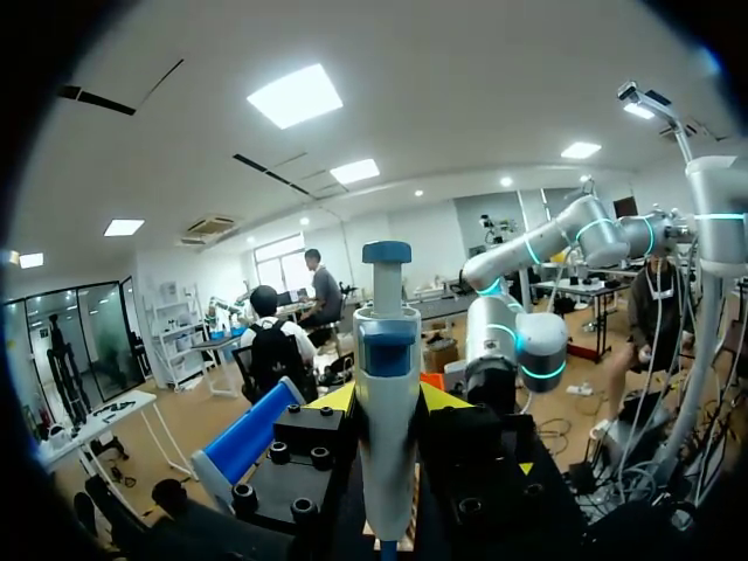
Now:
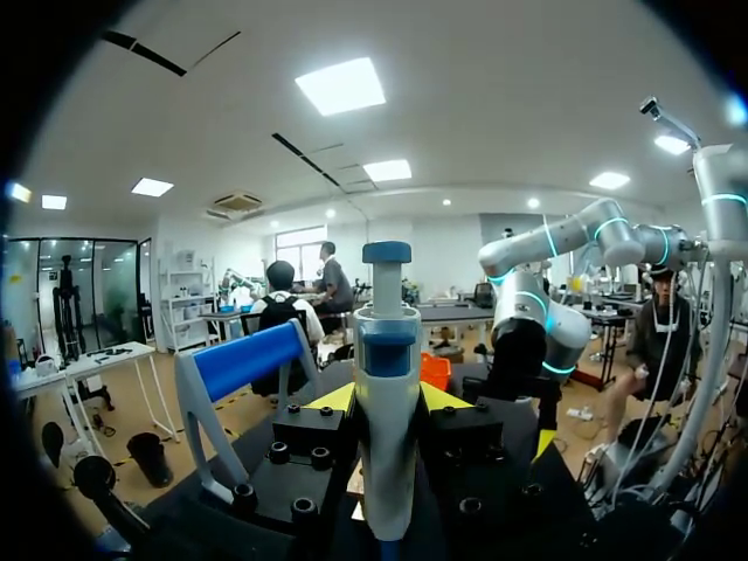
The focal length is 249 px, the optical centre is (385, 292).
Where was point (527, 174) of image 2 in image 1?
[496, 155]
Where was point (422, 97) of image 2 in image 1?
[380, 95]
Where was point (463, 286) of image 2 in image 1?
[447, 274]
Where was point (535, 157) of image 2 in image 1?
[503, 137]
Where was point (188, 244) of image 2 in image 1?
[169, 276]
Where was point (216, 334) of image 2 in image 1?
[212, 361]
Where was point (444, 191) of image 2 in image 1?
[416, 182]
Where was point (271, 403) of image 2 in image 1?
hidden
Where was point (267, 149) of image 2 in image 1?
[230, 170]
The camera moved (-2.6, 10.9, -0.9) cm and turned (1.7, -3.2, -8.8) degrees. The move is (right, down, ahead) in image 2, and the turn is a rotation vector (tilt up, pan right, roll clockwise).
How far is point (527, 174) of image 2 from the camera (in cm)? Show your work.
In image 1: (496, 155)
Lens distortion: too large to triangulate
Depth ≈ 313.1 cm
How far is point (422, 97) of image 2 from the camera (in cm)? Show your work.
In image 1: (380, 95)
Lens distortion: too large to triangulate
Depth ≈ 163.6 cm
